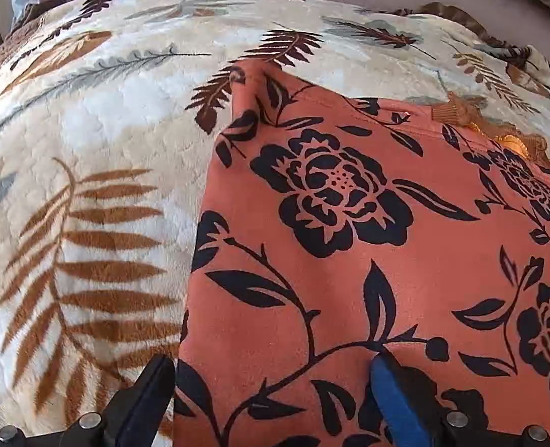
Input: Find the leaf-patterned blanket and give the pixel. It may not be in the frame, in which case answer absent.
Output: (44, 182)
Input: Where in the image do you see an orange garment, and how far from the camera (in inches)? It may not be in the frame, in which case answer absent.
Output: (397, 283), 4.7 inches
